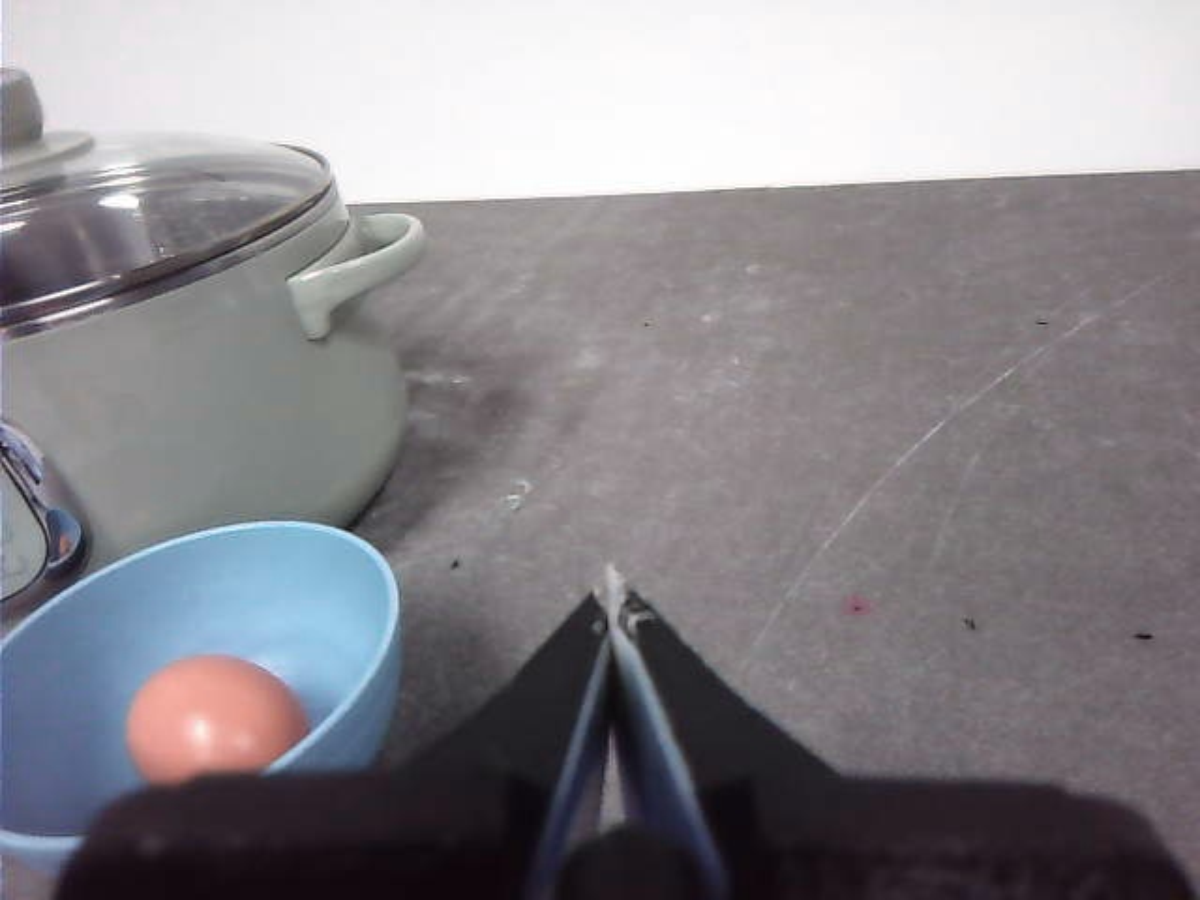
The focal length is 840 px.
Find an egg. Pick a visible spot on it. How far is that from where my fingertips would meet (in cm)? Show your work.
Where the fingertips would meet: pixel (614, 610), depth ≈ 13.4 cm
Egg: pixel (210, 713), depth ≈ 23.7 cm
Ahead = object depth − fingertip depth = 23.7 − 13.4 = 10.3 cm
Right of the fingertips ≈ -11.3 cm
Down from the fingertips ≈ 4.8 cm
Distance = √(ahead² + right² + down²) = √(10.3² + (-11.3)² + 4.8²) = 16.0 cm
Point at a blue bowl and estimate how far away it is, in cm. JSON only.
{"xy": [297, 599], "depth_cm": 29.1}
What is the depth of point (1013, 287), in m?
0.509
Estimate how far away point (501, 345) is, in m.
0.525
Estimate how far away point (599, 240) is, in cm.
67.2
